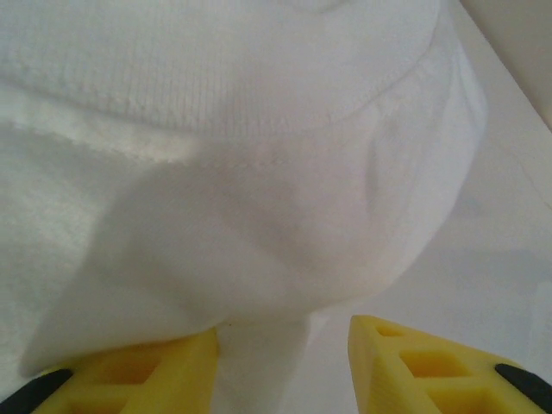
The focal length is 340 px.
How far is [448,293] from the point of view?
0.185 metres

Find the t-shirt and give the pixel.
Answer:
(259, 191)

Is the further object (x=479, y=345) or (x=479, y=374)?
(x=479, y=345)

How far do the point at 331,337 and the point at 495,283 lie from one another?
140 mm

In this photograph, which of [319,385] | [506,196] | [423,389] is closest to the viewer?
[423,389]

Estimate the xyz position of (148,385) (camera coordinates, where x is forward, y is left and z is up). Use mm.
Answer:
(60, 23, -32)

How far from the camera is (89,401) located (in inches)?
2.32

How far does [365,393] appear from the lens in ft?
0.259

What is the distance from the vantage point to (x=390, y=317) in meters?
0.158

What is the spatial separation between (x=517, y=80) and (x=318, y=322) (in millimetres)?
245

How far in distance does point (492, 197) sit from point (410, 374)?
0.199 meters

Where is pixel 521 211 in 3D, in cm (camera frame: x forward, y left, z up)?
(24.2, -17.6, -0.4)

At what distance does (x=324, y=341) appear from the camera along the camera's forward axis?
13.6 cm

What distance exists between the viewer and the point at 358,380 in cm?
8.5

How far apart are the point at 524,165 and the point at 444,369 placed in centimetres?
24.2

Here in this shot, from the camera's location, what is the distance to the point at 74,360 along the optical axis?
0.068 metres

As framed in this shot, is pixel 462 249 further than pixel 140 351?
Yes

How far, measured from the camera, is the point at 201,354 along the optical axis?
0.080 m
